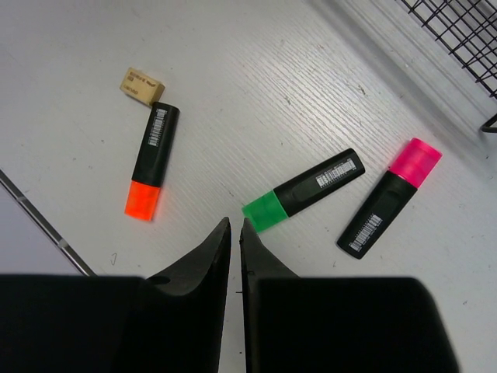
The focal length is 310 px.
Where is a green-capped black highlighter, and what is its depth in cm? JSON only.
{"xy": [304, 190], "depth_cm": 24.9}
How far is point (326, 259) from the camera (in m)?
0.263
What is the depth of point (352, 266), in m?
0.260
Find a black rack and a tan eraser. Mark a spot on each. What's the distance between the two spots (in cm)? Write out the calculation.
Black rack: at (466, 31), depth ~ 23.4 cm
Tan eraser: at (142, 85), depth ~ 26.7 cm
Difference in the image plane ~ 26.5 cm
Depth difference = 26.7 - 23.4 = 3.3 cm
Straight-line distance = sqrt(difference in the image plane**2 + depth difference**2) = sqrt(26.5**2 + 3.3**2) = 26.7 cm
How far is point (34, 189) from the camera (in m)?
0.304
